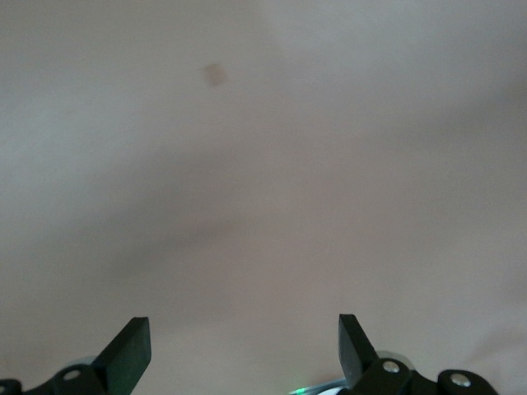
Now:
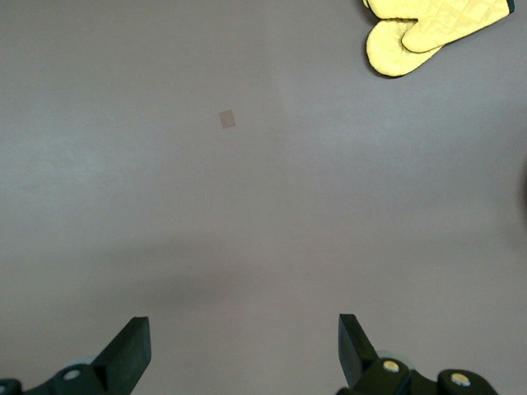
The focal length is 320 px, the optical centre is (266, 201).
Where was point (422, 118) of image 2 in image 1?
[455, 19]
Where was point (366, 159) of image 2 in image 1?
[390, 88]
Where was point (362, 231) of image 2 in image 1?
[394, 172]
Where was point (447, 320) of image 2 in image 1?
[492, 244]
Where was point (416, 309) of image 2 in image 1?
[459, 240]
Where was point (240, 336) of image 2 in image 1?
[282, 300]
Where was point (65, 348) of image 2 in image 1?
hidden
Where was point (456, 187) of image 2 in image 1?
[500, 99]
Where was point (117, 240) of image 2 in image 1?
[130, 237]
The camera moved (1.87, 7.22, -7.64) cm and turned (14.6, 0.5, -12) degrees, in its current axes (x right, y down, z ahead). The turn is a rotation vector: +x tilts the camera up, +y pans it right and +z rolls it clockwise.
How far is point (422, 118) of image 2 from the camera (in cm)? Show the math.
Match in image 1: (455, 19)
Lens distortion: small
Corrected for the turn = (455, 19) rotated by (-14.6, -0.5, 12) degrees = (458, 153)
Disparity in x = 458 - 422 = 36 px
Pixels from centre = 458 - 266 = 192 px
Depth = (focal length × move right - pixels from centre × move ahead) / disparity = (320 × 1.87 - 192 × (-7.64)) / 36 = (598.4 - (-1466.88)) / 36 = 2065.28 / 36 = 57.4 cm
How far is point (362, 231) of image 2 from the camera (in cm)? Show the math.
Match in image 1: (394, 172)
Lens distortion: small
Corrected for the turn = (394, 172) rotated by (-14.6, -0.5, 12) degrees = (388, 281)
Disparity in y = 281 - 231 = 50 px
Pixels from centre = 281 - 201 = 80 px
Depth = (focal length × move down - pixels from centre × move ahead) / disparity = (320 × 7.22 - 80 × (-7.64)) / 50 = (2310.4 - (-611.2)) / 50 = 2921.6 / 50 = 58.4 cm
